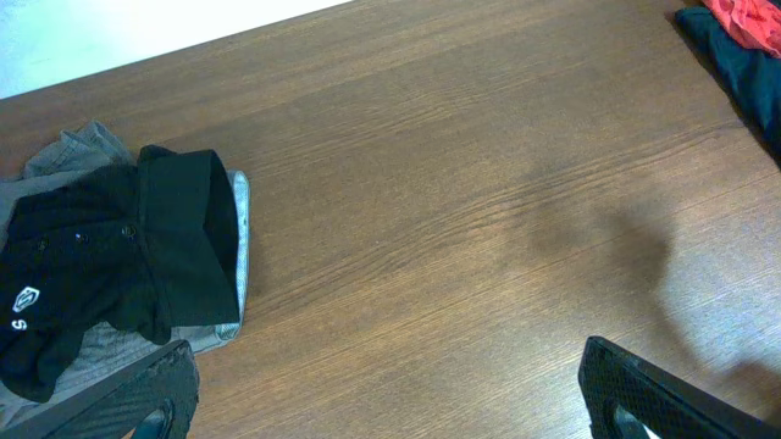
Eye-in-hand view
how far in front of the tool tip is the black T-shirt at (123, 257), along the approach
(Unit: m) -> About 0.239m.
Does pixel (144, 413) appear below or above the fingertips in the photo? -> Below.
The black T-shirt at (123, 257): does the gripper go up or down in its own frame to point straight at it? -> Down.
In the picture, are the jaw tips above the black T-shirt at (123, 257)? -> No.
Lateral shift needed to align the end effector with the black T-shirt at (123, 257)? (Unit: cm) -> Left by 24.7cm.
